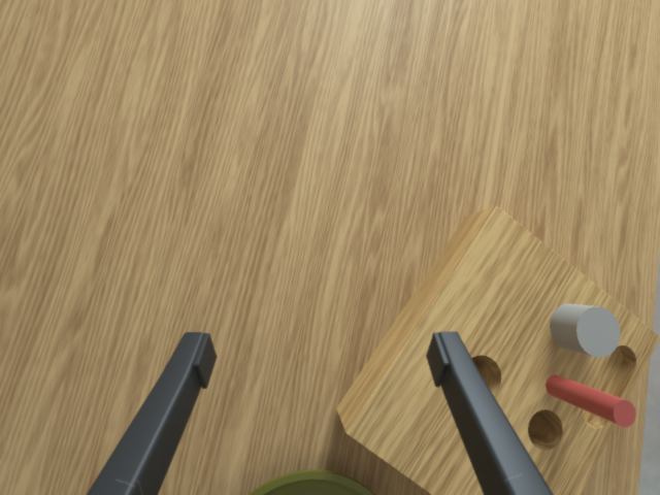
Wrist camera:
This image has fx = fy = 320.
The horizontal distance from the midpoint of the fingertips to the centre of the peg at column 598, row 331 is 0.19 m.
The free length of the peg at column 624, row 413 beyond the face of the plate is 0.05 m.
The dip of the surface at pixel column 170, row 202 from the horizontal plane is 0 deg.
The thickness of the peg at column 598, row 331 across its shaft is 0.03 m.
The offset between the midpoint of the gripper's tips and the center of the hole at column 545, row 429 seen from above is 0.18 m.
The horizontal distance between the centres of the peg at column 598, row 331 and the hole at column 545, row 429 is 0.07 m.
